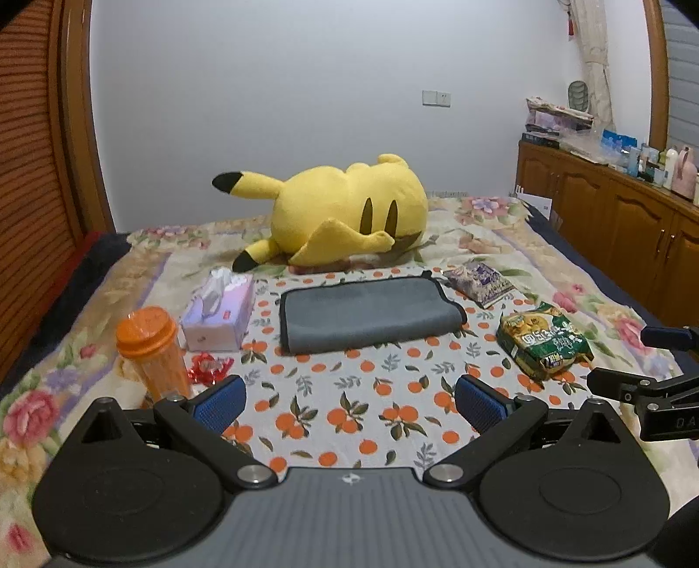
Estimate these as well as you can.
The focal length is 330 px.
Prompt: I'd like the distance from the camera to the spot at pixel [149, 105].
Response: about 4.2 ft

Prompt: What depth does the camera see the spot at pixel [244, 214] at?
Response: about 5.7 ft

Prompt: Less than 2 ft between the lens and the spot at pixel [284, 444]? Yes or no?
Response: yes

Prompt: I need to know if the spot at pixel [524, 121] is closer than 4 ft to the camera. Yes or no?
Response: no

